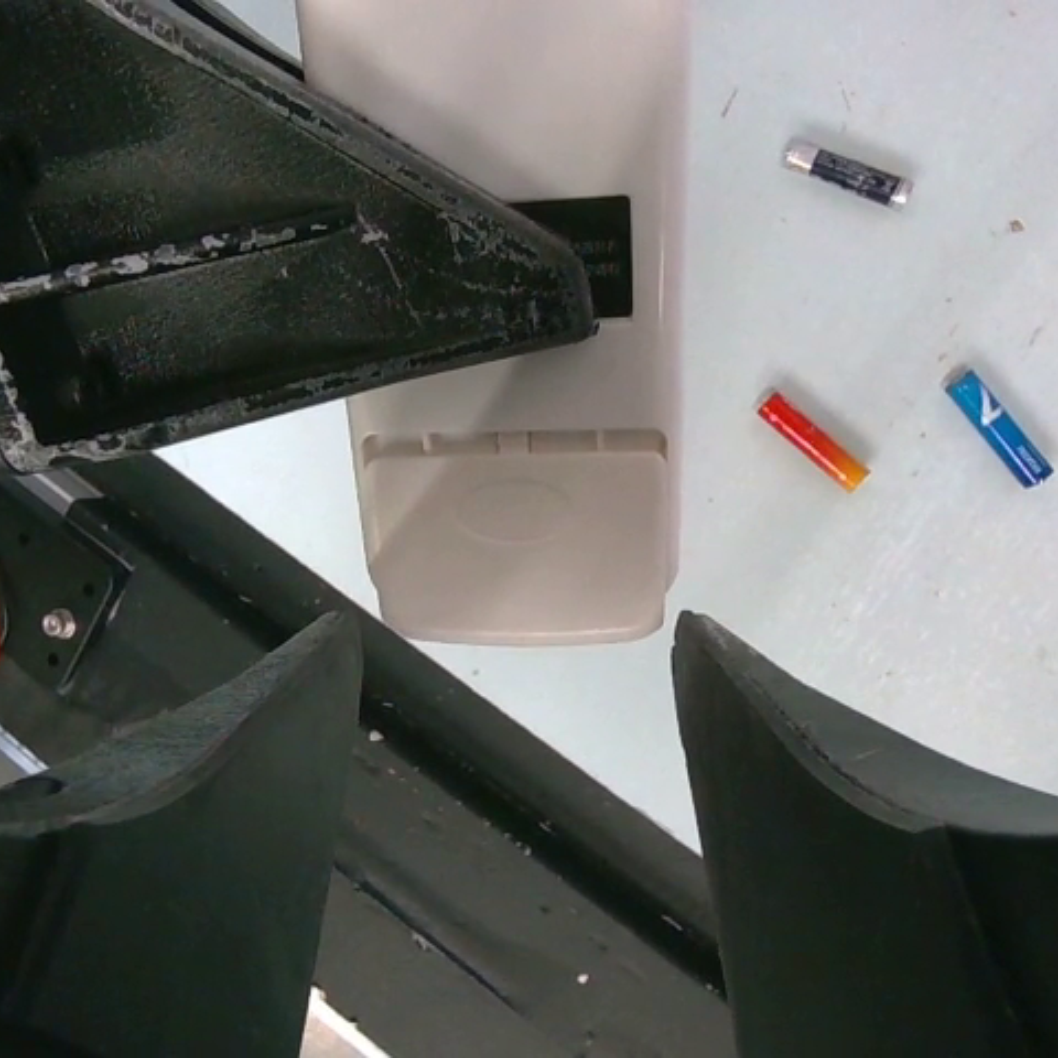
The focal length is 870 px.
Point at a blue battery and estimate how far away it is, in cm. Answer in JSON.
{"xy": [968, 391], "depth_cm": 28.4}
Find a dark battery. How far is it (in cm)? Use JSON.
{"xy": [876, 186], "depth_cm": 28.4}
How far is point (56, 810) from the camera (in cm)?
6.8
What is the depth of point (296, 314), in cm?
12.3
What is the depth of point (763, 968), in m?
0.094
